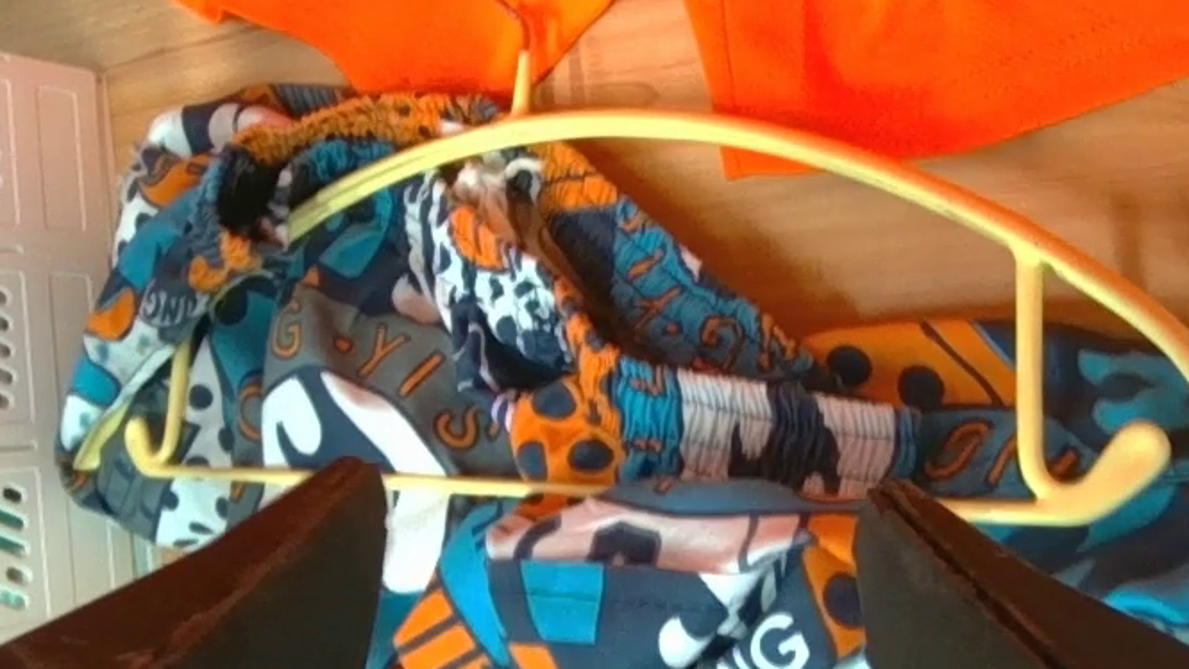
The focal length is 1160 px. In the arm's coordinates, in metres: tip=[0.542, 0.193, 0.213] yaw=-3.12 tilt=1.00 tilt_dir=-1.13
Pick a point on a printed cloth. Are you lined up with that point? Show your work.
Printed cloth: at (485, 331)
Spot straight below the gripper: (960, 432)
Error right in the image ≈ -0.144 m
Error up in the image ≈ 0.027 m
Image right, in the arm's axes = (cos(yaw), sin(yaw)) = (cos(-3.12), sin(-3.12)) = (-1.000, -0.022)
Image up, in the arm's axes = (-sin(yaw), cos(yaw)) = (0.022, -1.000)
Move = error right * image right + error up * image up = -0.144 * (-1.000, -0.022) + 0.027 * (0.022, -1.000) = (0.145, -0.024) m
New position = tip + move = (0.542, 0.193) + (0.145, -0.024) = (0.687, 0.169) m
Length of the move = sqrt(0.145^2 + (-0.024)^2) = 0.147 m
Lined up (within 0.02 m)? 0.147 >= 0.02, so no
